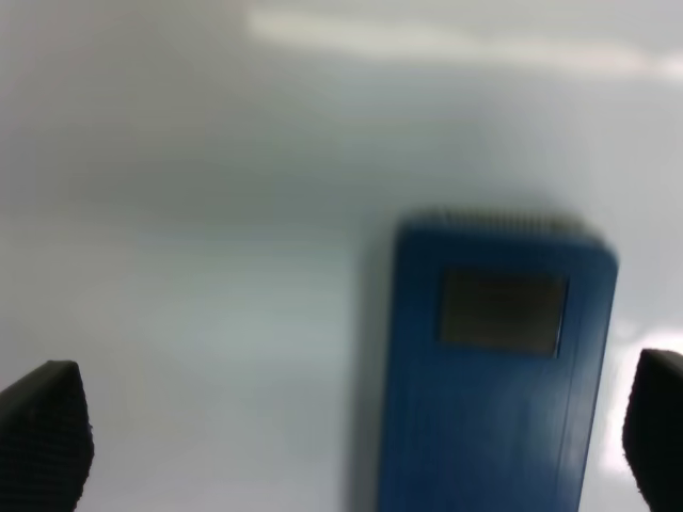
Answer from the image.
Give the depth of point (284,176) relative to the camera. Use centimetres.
Roughly 19.5 centimeters.

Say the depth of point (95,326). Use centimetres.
Roughly 20.4 centimeters.

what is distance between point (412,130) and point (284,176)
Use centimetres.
Roughly 4.0 centimeters.

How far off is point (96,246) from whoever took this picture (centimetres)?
Roughly 20.0 centimeters.

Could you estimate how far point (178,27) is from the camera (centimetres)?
Roughly 18.5 centimeters.

